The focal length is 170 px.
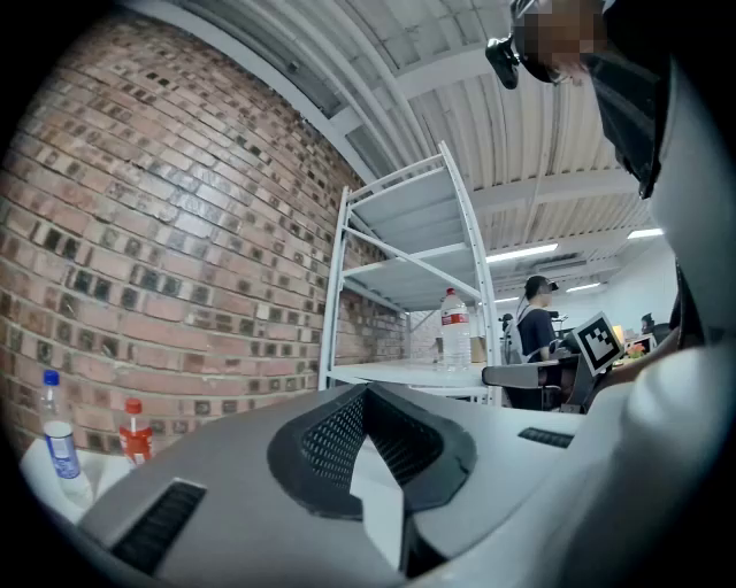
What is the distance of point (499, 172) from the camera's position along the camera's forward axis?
5.045ft

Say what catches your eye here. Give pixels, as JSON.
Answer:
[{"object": "blue-capped bottle", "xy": [58, 442]}]

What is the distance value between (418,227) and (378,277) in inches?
20.80

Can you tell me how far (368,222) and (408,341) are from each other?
1043mm

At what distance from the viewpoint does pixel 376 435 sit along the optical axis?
86 millimetres

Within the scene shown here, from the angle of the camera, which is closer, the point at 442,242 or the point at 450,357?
the point at 450,357

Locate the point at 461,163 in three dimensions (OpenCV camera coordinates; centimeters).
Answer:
(105.4, -144.1, 155.2)

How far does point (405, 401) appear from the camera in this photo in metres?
0.084

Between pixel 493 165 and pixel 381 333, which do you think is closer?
pixel 381 333

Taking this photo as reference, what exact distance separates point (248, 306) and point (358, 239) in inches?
30.69

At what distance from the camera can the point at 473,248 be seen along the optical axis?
1.538 feet

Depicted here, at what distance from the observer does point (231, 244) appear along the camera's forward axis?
463 millimetres

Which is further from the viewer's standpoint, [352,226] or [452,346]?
[352,226]

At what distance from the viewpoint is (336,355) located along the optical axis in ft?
2.593

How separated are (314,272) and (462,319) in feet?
2.135

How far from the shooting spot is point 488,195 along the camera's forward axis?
5.817 ft

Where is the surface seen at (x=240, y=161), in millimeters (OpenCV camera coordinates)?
(-483, -498, 480)

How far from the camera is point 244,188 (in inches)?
19.67
